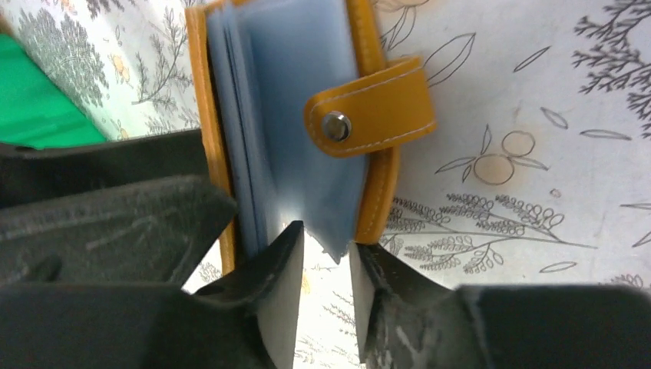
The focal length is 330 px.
Compared with the jaws, the green plastic bin at (44, 122) is off to the left.
The picture puts the green plastic bin at (44, 122) at a depth of twenty-four centimetres.
The gap between the jaw tips and the card holder at (312, 108) is about six centimetres.
